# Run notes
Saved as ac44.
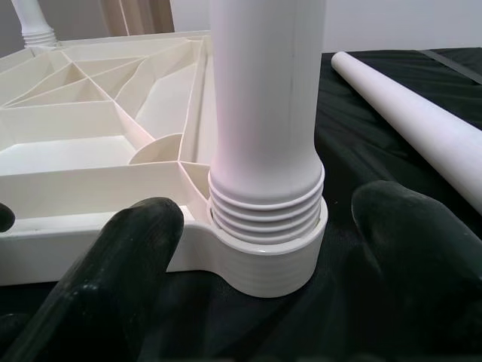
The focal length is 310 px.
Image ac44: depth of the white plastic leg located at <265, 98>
8.0 cm

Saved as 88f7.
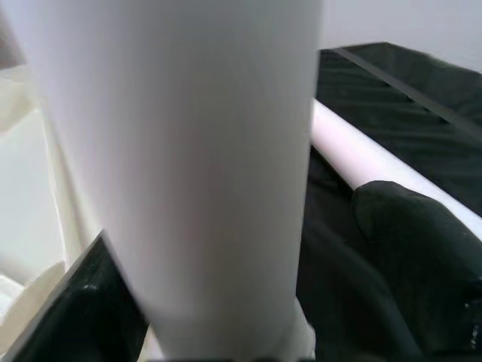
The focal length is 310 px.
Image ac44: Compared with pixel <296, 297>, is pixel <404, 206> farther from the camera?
no

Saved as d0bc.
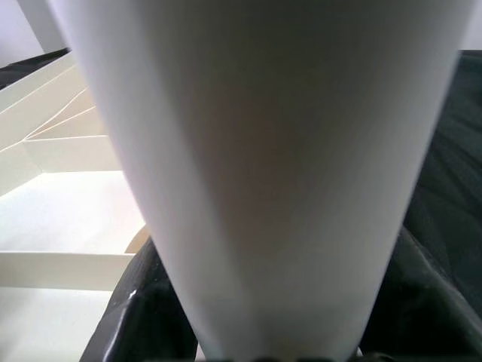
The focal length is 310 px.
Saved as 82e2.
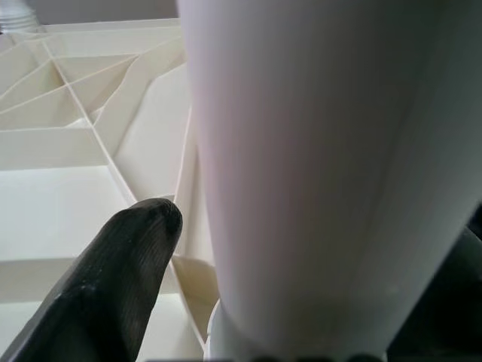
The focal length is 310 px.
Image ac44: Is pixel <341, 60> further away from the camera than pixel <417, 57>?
no

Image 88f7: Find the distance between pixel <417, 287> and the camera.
6.6 cm

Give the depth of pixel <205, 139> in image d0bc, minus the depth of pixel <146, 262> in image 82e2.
-2.4 cm

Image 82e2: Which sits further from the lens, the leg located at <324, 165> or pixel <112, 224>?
pixel <112, 224>

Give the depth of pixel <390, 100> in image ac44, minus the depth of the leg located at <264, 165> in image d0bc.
19.2 cm

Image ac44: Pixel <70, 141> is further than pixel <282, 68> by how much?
14.2 cm

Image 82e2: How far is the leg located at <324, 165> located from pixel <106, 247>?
4.8 cm

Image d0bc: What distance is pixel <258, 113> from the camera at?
4.5 cm

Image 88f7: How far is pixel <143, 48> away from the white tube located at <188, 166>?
1.5 cm

